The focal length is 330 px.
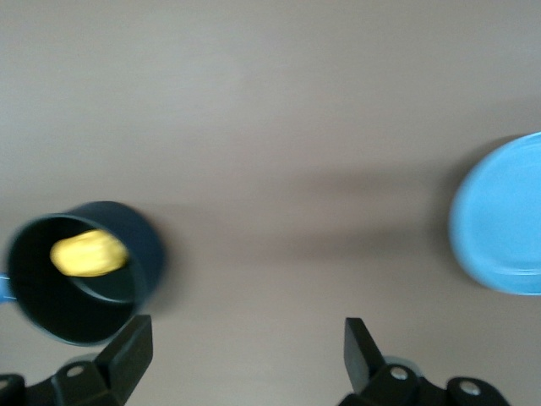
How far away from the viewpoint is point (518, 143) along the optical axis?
35.7 cm

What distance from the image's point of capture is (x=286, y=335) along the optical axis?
460 millimetres

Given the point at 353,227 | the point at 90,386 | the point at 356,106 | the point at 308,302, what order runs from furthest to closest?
the point at 308,302
the point at 353,227
the point at 356,106
the point at 90,386

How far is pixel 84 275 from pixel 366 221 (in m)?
0.361

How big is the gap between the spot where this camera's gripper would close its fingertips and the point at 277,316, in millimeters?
307

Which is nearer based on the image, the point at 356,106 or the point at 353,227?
the point at 356,106

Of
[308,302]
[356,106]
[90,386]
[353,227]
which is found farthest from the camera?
[308,302]

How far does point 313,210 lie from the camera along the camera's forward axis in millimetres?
414

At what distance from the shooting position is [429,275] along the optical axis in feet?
1.375

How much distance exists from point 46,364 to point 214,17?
565 mm

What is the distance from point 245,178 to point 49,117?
26.7 centimetres

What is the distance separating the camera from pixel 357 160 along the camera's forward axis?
39.5cm

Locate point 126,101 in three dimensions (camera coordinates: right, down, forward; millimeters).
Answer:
(-182, -128, 404)

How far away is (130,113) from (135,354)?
1.142 feet

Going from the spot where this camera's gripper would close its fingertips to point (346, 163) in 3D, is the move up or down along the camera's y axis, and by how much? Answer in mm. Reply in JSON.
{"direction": "up", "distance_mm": 109}

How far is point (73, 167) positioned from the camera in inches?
16.96

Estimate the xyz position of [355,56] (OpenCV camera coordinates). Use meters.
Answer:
(0.094, -0.167, 0.368)

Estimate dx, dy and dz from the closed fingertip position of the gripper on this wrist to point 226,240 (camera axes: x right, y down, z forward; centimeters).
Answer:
(-5.1, -1.2, 27.2)

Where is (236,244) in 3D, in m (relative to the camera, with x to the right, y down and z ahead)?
(-0.048, 0.054, 0.436)

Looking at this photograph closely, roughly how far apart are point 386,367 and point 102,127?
1.401 ft

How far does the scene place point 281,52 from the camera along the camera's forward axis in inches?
14.74

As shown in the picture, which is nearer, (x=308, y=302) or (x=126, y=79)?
(x=126, y=79)

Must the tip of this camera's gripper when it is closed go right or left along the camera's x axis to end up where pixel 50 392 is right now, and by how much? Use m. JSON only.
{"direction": "left", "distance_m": 0.057}

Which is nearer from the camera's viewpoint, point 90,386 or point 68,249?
point 90,386

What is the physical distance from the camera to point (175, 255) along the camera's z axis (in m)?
0.448

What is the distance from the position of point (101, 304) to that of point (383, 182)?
1.330ft

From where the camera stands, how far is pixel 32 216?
454mm
